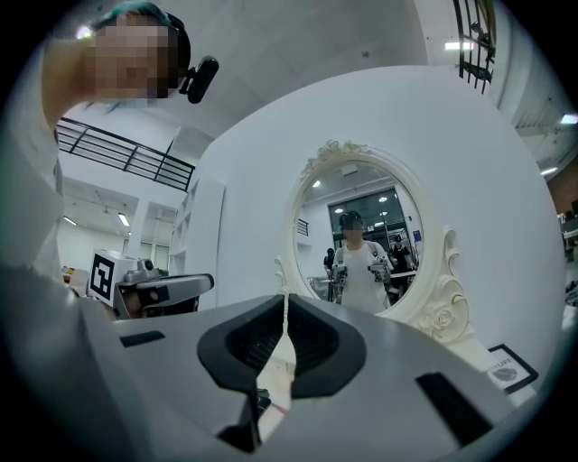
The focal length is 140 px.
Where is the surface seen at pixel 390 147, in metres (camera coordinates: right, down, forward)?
(0.354, -0.283, 0.371)

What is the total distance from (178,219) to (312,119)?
1667 mm

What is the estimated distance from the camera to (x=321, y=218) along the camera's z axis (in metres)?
0.546

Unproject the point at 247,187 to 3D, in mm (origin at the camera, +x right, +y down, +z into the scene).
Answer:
(-289, -286, 906)

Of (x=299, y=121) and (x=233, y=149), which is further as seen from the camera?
(x=233, y=149)

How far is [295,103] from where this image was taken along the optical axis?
0.811 meters

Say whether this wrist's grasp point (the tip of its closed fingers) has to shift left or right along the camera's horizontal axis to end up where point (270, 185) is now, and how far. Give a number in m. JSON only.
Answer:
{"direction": "left", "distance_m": 0.101}

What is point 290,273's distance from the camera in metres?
0.511

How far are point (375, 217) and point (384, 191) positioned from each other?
0.095 metres

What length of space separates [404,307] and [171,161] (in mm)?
4461

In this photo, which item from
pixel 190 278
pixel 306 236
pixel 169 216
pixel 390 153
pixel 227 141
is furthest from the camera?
pixel 169 216

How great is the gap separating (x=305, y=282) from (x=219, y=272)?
2.424 feet

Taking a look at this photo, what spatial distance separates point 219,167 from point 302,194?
4.574 feet

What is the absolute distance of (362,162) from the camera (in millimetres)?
448

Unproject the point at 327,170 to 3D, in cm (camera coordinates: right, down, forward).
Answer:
(15.8, -24.2, 53.1)

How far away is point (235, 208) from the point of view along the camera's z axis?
961 mm

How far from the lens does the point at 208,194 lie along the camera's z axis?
1.048 m

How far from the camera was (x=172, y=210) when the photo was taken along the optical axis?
248.9cm

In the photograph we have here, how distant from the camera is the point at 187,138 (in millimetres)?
3134

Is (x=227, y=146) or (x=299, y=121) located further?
(x=227, y=146)

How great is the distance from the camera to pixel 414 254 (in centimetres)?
31.1

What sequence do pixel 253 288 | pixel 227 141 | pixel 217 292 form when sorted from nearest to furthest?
pixel 253 288 < pixel 217 292 < pixel 227 141

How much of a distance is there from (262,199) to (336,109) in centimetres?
64.3

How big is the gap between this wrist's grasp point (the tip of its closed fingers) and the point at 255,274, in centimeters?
63.6

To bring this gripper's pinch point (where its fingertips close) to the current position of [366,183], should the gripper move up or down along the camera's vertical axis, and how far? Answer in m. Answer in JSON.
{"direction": "up", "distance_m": 0.218}

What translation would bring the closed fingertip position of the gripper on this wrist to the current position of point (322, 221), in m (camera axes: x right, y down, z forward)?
(0.142, -0.080, 0.434)

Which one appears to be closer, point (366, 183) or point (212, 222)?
point (366, 183)
